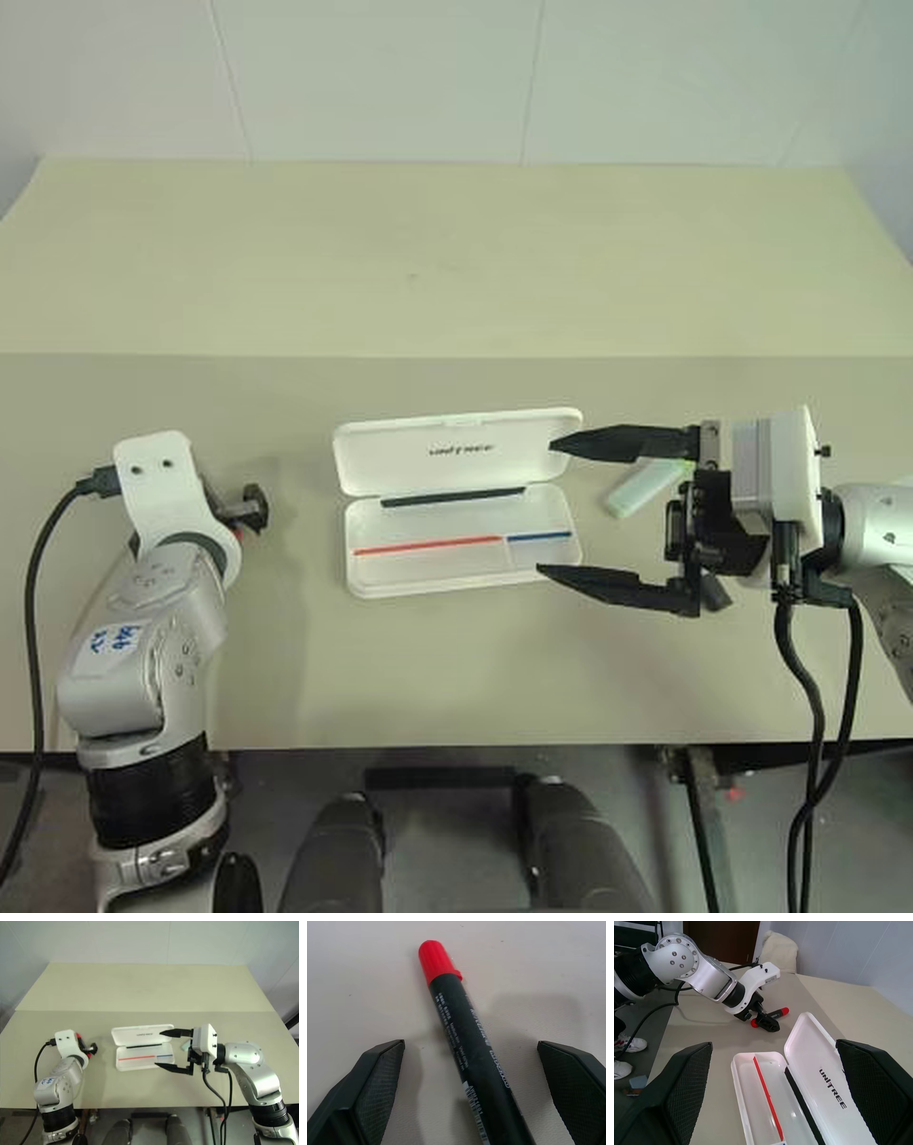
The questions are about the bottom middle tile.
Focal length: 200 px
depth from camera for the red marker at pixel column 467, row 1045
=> roughly 8.4 centimeters
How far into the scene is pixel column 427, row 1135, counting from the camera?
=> roughly 8.5 centimeters
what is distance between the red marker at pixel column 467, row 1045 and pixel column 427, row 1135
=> roughly 4.2 centimeters
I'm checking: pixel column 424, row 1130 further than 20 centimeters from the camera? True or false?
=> false
